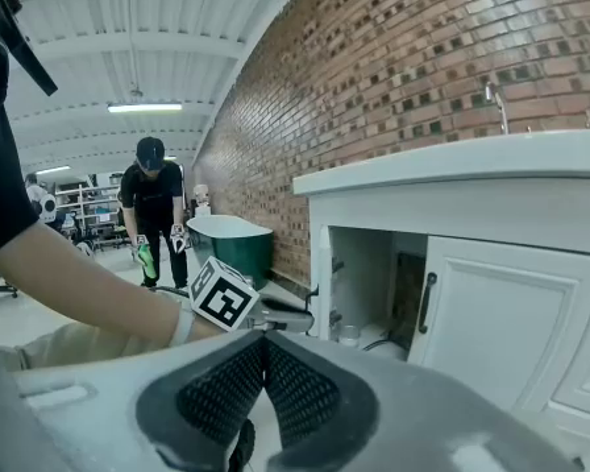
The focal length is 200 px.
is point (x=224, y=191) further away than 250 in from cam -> no
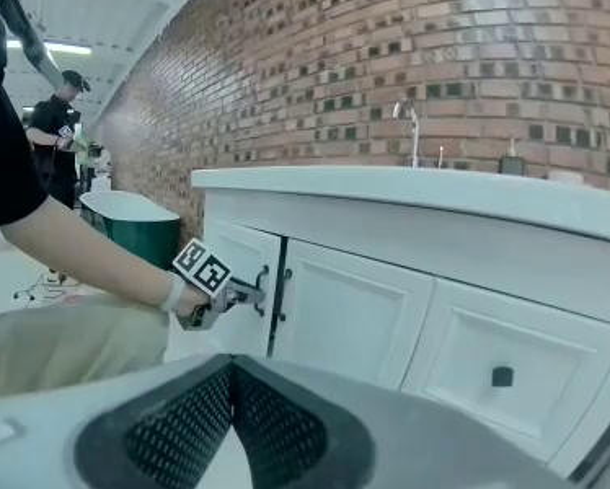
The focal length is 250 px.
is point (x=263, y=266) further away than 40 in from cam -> no
